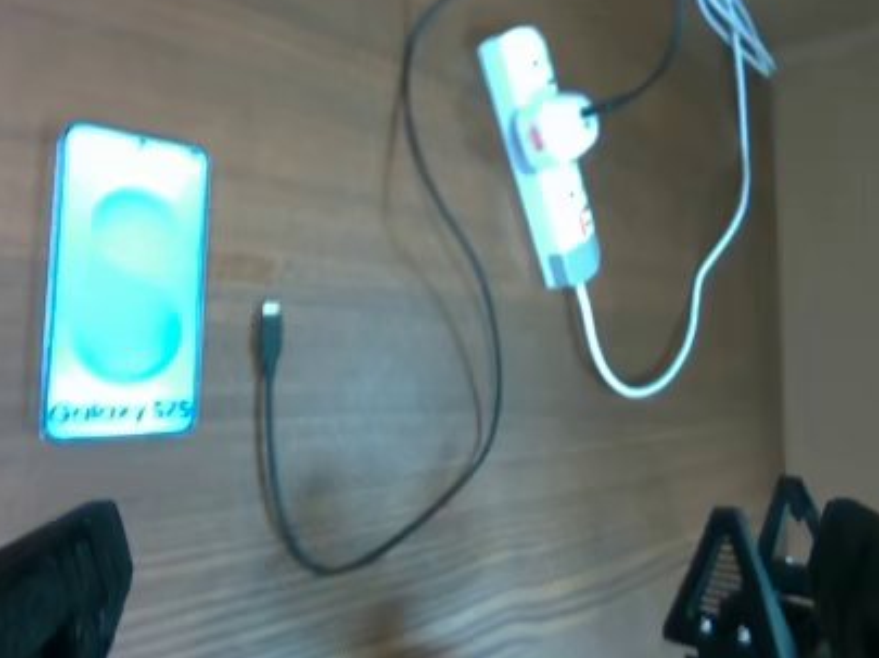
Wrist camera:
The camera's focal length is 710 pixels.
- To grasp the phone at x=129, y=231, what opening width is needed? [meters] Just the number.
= 0.071
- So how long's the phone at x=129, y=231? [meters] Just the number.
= 0.146
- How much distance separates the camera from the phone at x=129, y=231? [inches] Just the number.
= 13.3
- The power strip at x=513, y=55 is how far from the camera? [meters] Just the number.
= 0.533
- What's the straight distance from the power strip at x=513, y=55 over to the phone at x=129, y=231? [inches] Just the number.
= 12.4
